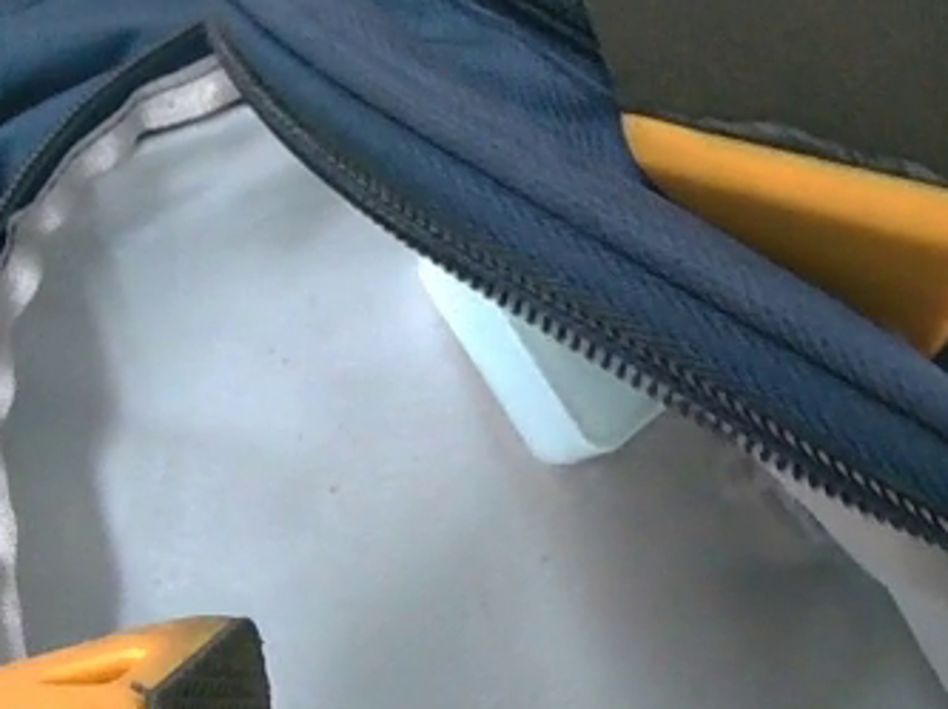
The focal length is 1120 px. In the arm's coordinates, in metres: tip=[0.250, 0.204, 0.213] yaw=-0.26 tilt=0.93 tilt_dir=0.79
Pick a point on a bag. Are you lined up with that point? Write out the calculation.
Bag: at (283, 35)
Going straight down, the gripper lands at: (165, 632)
Offset right in the picture ≈ -0.031 m, ignoring height (the point only appears right of the landing spot because of the viewpoint)
Offset up in the picture ≈ 0.057 m
Picture right, in the arm's axes = (cos(yaw), sin(yaw)) = (cos(-0.26), sin(-0.26)) = (0.966, -0.257)
Picture up, in the arm's axes = (-sin(yaw), cos(yaw)) = (0.257, 0.966)
Move = offset right × picture right + offset up × picture up = -0.031 × (0.966, -0.257) + 0.057 × (0.257, 0.966) = (-0.015, 0.063) m
Goal = tip + move = (0.250, 0.204) + (-0.015, 0.063) = (0.235, 0.267) m
Distance to move = √((-0.015)² + 0.063²) = 0.065 m
Lined up (within 0.02 m)? 0.065 ≥ 0.02, so no
